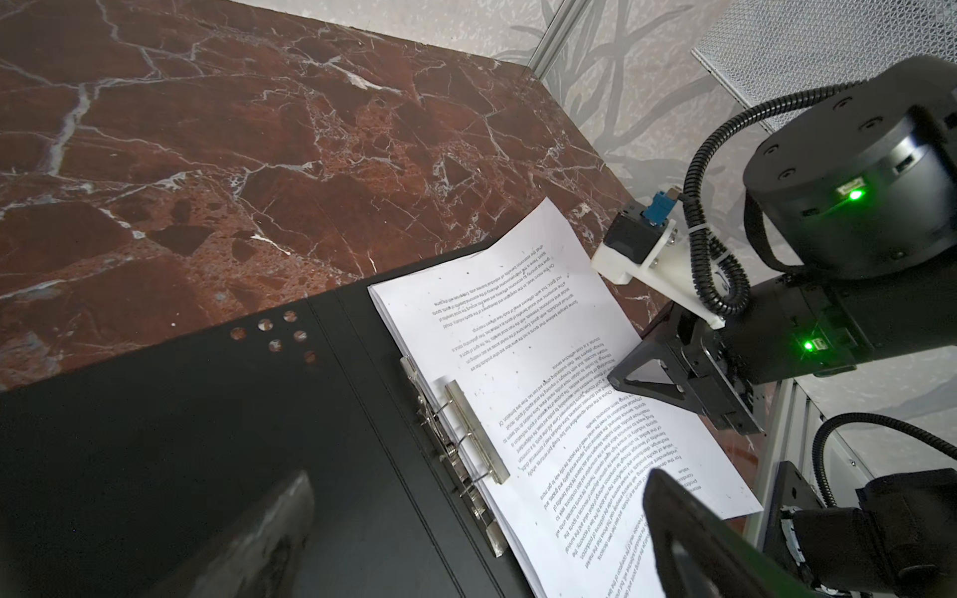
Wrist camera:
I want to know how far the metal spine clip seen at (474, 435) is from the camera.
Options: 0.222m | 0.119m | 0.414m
0.222m
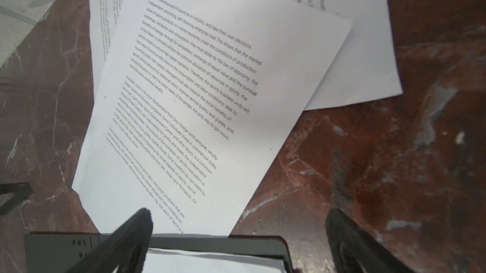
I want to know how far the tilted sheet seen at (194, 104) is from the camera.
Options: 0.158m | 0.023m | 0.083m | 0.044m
0.158m
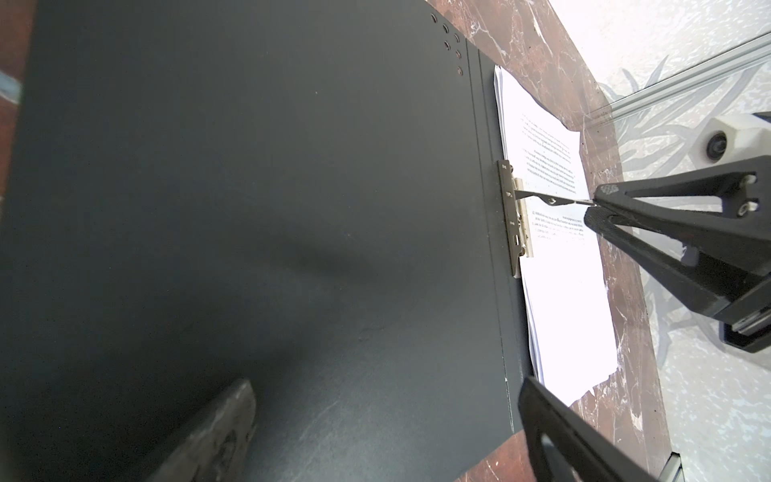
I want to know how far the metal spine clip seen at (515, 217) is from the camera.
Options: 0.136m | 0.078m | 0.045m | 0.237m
0.237m
